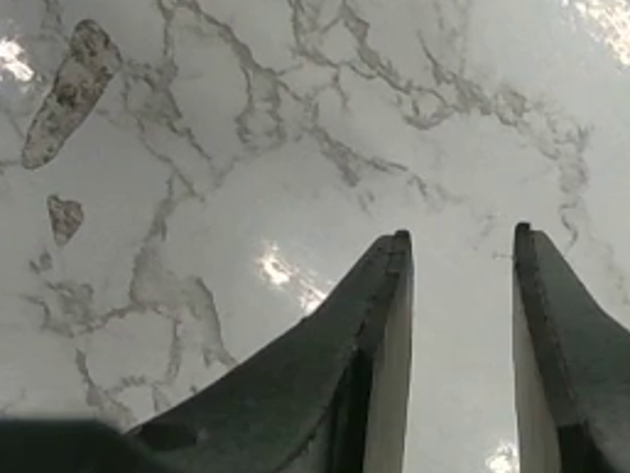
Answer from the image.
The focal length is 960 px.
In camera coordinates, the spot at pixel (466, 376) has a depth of 0.200 meters.
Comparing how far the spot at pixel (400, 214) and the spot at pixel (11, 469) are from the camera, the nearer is the spot at pixel (11, 469).
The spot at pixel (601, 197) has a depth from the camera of 0.189 meters.
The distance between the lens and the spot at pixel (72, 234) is 0.174 meters.
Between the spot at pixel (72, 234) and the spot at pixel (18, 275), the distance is 0.011 meters.
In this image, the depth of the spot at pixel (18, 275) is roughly 0.175 meters.
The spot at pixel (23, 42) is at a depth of 0.160 meters.
